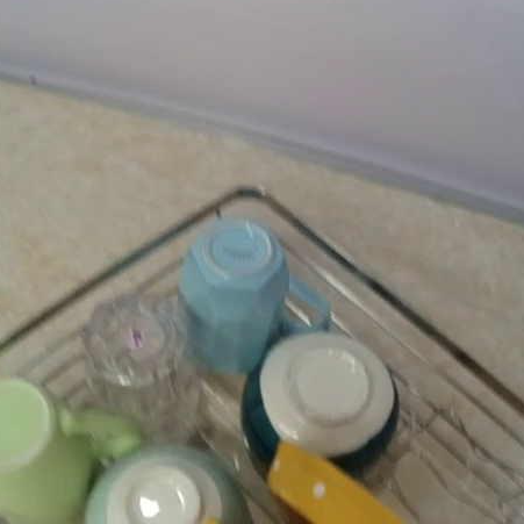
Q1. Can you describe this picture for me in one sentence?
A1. Upside-down mugs, bowls and a clear glass sit in a metal wire rack on a beige speckled counter beside a pale wall, with a yellow-orange object at the bottom.

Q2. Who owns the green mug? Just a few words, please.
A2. Can't tell from the photo.

Q3. how far away is the light blue mug located at (x=234, y=292) from the camera in this shot
A3. Approximately 371 millimetres

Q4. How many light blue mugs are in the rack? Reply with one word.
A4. One

Q5. Not the length, the width: how wide is the light blue mug located at (x=234, y=292)?
A5. Approximately 78 millimetres

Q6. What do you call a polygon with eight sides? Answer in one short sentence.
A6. A polygon with eight sides is called an octagon.

Q7. Taking depth into account, what's the distance between the dark-blue bowl located at (x=323, y=402) and the green mug located at (x=15, y=443)?
A7. Approximately 190 millimetres

